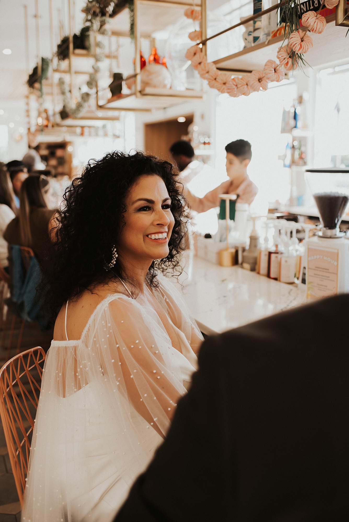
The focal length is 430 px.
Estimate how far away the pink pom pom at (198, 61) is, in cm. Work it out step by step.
Edges: (192, 66), (204, 55)
Real size ~ 7.9 cm
Apparent size = sqrt((204 - 192)**2 + (66 - 55)**2) = 16 px
Distance = focal length * real size / apparent size = 430 * 7.9 / 16 = 212.3 cm
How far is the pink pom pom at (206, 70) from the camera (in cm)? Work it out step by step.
Edges: (197, 70), (217, 70)
Real size ~ 9.7 cm
Apparent size = 217 - 197 = 20 px
Distance = focal length * real size / apparent size = 430 * 9.7 / 20 = 208.6 cm
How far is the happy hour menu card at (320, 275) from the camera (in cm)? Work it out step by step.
Edges: (322, 247), (321, 298)
Real size ~ 21.9 cm
Apparent size = sqrt((322 - 321)**2 + (298 - 247)**2) = 51 px
Distance = focal length * real size / apparent size = 430 * 21.9 / 51 = 184.6 cm
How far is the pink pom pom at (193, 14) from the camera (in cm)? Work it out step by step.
Edges: (184, 11), (201, 17)
Real size ~ 9.4 cm
Apparent size = sqrt((201 - 184)**2 + (17 - 11)**2) = 18 px
Distance = focal length * real size / apparent size = 430 * 9.4 / 18 = 224.6 cm
